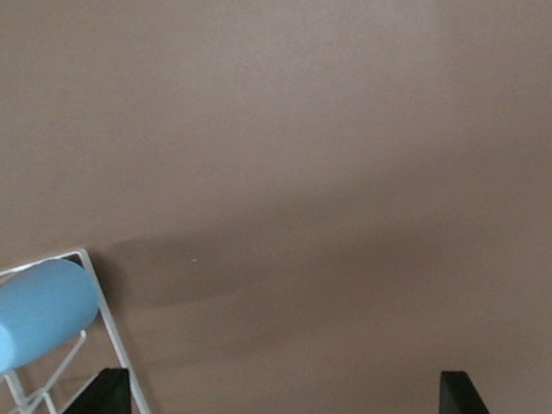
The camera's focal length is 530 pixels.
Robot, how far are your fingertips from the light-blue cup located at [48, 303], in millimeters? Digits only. 395
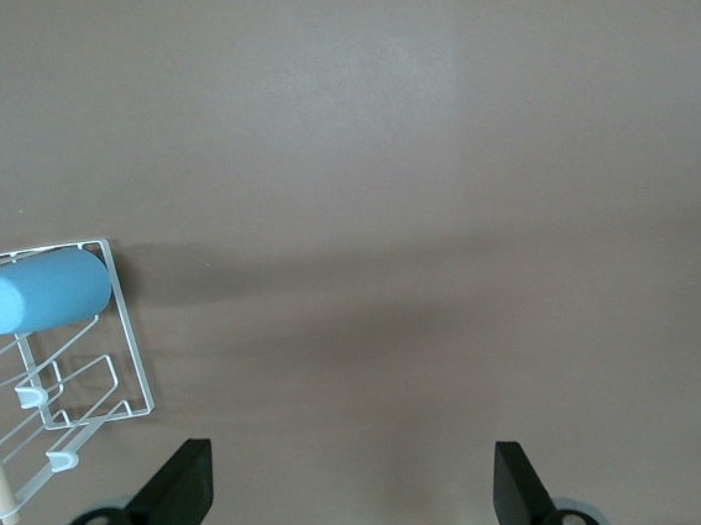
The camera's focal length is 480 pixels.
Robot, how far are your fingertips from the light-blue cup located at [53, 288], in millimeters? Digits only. 429
